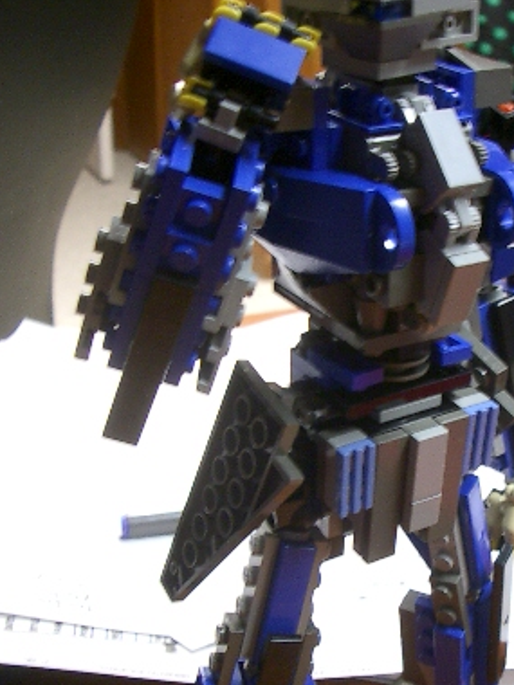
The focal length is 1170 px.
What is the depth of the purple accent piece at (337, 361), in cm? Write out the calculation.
Edge pixels: (291, 355), (384, 373)
True size ≈ 2.0 cm
Size in the image = √((384 − 291)² + (373 − 355)²) = 95 px
Distance = focal length × true size / size in the image = 1170 × 2.0 / 95 = 24.6 cm
